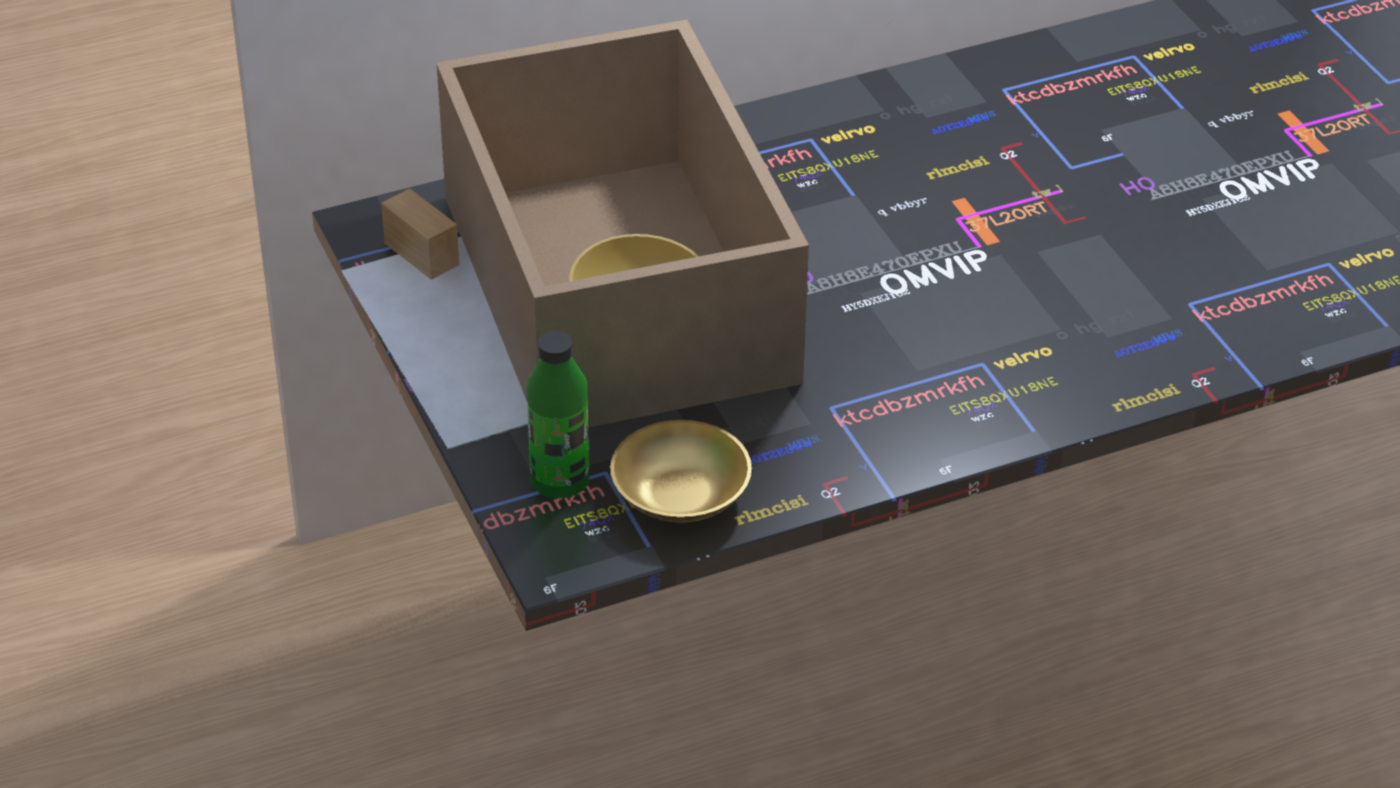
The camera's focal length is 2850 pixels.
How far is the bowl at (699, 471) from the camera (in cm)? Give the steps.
Real size: about 12.7 cm
Edge pixels: (611, 471), (750, 471)
Size in pixels = 750 - 611 = 139 px
Depth = focal length * real size / size in pixels = 2850 * 12.7 / 139 = 260.4 cm
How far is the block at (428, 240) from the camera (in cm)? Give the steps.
Real size: about 9.8 cm
Edge pixels: (381, 203), (459, 264)
Size in pixels = sqrt((459 - 381)^2 + (264 - 203)^2) = 99 px
Depth = focal length * real size / size in pixels = 2850 * 9.8 / 99 = 282.1 cm
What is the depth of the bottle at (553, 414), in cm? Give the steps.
Real size: about 5.3 cm
Edge pixels: (528, 416), (587, 413)
Size in pixels = sqrt((587 - 528)^2 + (416 - 413)^2) = 59 px
Depth = focal length * real size / size in pixels = 2850 * 5.3 / 59 = 256.0 cm
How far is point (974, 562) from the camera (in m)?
3.477
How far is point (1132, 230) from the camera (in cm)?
290.8
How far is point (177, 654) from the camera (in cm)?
335.5
